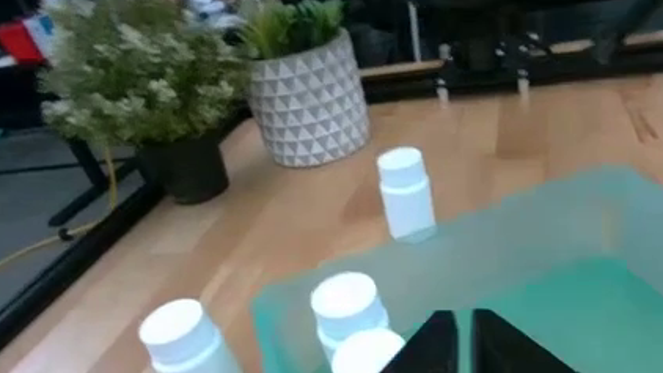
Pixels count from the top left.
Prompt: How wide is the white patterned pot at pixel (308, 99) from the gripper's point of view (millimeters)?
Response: 120 millimeters.

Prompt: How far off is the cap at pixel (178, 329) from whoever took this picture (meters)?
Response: 0.273 meters.

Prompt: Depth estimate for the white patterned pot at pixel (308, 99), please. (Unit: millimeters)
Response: 535 millimeters.

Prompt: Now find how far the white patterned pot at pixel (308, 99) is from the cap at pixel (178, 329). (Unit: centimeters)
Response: 33.0 centimeters.

